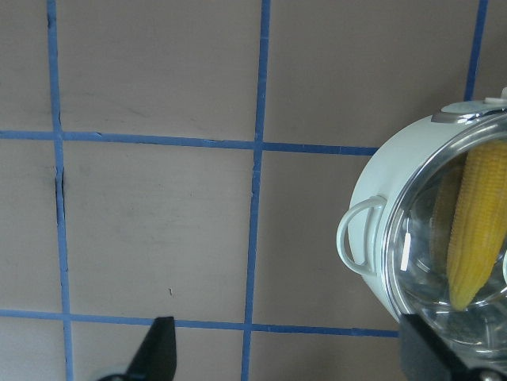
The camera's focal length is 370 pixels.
Query: The loop handle @ (x=356, y=239), left or right of the fingertips, and how much?
[1] left: 3.5 inches
[2] right: 3.5 inches
Result: 2
Query: how far is the loop handle @ (x=356, y=239) in front of gripper along the direction its pointing
[1] 8.1 inches
[2] 4.0 inches
Result: 1
